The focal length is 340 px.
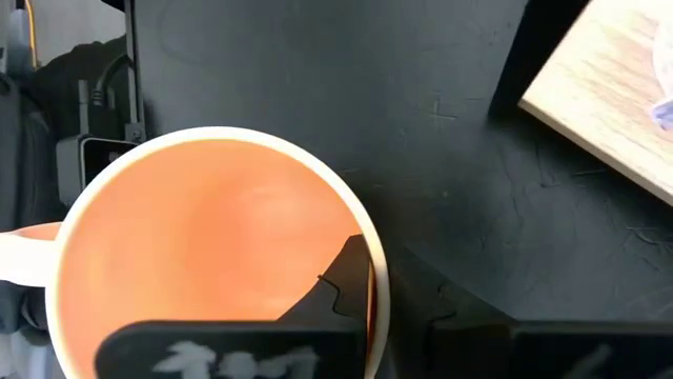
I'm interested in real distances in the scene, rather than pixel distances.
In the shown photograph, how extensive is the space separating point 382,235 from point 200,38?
0.619 feet

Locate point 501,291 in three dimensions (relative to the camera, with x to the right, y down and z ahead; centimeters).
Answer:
(8.9, 5.4, 18.3)

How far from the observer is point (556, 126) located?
141mm

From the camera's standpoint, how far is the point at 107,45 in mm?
646

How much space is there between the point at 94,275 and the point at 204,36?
199 mm

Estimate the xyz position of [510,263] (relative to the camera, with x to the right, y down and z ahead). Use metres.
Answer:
(0.093, 0.039, 0.182)

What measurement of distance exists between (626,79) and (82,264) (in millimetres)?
195

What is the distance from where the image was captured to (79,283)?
0.306 ft

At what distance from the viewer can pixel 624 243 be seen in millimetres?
165

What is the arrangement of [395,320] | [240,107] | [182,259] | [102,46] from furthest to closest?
[102,46] > [240,107] > [182,259] > [395,320]

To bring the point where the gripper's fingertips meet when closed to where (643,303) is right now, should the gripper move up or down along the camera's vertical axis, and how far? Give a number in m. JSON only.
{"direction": "down", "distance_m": 0.036}

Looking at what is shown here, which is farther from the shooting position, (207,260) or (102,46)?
(102,46)

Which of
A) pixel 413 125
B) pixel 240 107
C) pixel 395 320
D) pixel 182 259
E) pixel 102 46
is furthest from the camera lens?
pixel 102 46

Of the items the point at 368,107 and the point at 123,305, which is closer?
the point at 123,305

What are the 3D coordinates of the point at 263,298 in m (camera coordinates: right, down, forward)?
(-0.031, 0.044, 0.140)

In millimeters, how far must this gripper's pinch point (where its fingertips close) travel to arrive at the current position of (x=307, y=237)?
34

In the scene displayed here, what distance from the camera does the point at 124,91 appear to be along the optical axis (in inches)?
10.13

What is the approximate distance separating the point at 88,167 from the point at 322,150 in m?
0.153

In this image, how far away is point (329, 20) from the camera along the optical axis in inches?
8.31

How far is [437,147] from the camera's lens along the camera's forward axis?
0.633 feet

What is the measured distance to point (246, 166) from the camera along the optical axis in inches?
4.47

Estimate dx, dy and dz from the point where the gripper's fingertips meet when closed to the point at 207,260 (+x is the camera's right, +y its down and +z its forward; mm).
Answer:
(-61, 9, 23)

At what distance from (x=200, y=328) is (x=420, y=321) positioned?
0.041 metres

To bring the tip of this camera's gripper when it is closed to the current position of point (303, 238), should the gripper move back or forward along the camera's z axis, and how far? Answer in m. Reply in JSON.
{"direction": "forward", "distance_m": 0.026}

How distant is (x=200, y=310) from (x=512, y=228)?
0.157 metres

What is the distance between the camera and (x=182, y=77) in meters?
0.248
